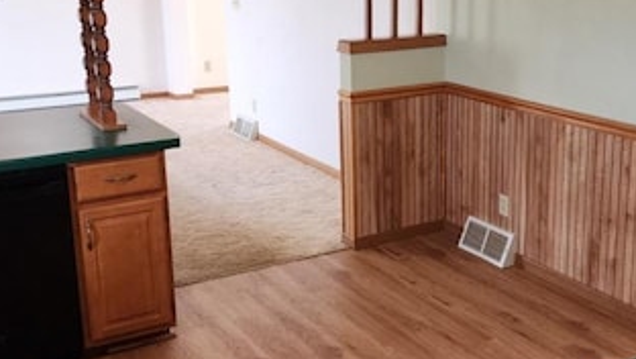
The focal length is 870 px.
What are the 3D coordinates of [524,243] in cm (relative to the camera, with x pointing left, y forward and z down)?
(-106, 436, 33)

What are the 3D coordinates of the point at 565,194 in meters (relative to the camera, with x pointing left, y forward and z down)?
(-1.18, 4.04, 0.07)

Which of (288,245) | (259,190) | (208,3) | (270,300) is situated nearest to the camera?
(270,300)

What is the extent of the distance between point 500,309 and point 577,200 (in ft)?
2.05

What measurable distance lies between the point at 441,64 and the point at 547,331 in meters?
1.72

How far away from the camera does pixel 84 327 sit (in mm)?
3515

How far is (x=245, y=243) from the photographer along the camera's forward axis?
4923mm

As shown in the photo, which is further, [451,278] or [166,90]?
[166,90]

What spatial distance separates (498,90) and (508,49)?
0.74ft

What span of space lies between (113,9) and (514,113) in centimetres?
562

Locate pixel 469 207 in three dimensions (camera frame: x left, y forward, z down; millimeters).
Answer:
(-844, 4752, 153)

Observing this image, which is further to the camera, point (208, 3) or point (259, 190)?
point (208, 3)

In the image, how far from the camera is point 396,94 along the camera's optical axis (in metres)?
4.67

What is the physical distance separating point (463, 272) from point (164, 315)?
1.57 metres

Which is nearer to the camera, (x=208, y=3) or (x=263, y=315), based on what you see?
(x=263, y=315)

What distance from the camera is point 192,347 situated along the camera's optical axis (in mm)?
3683

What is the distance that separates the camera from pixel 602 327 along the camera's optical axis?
3715mm

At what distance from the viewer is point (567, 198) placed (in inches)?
159

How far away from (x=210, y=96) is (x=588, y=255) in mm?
5873

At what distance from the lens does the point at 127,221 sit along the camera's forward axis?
349 centimetres

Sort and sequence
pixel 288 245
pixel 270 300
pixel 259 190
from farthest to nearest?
pixel 259 190
pixel 288 245
pixel 270 300

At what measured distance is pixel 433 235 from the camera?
4.95m

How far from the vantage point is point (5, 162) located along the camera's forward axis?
3191 millimetres
